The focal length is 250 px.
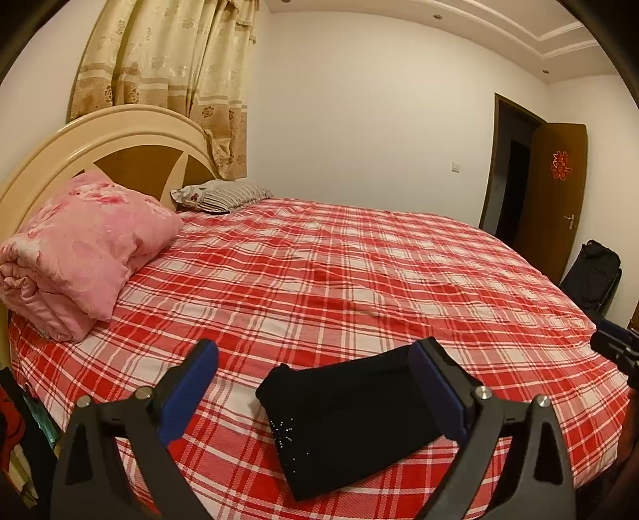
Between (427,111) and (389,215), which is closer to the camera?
(389,215)

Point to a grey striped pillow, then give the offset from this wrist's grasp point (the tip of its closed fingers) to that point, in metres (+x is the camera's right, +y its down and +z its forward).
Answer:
(227, 194), offset (-0.433, -0.433, 1.019)

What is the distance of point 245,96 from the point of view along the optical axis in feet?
4.640

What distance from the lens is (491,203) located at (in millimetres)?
3369

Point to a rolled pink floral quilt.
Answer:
(76, 256)

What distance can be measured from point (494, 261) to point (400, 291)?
0.649m

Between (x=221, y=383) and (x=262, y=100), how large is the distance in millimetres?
2407

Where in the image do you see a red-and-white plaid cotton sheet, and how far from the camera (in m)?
(359, 272), 0.641 m

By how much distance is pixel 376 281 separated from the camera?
60.8cm

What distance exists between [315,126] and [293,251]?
5.884ft

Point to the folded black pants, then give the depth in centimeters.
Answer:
(359,416), 24.6 centimeters

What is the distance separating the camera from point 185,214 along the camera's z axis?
102.3 centimetres

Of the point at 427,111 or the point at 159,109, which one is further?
the point at 427,111

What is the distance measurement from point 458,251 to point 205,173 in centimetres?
142.1

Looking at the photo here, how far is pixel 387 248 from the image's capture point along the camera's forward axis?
84.8cm

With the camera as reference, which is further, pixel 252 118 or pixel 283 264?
pixel 252 118

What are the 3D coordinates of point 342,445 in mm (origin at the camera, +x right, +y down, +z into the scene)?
(32, 186, 214)

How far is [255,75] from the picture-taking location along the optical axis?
175.1 centimetres

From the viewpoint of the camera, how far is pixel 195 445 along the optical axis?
212 millimetres

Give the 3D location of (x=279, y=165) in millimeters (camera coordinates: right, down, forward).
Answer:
(-311, -1006, 2137)

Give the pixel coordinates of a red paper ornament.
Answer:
[561, 166]

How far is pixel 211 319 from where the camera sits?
41.1 centimetres
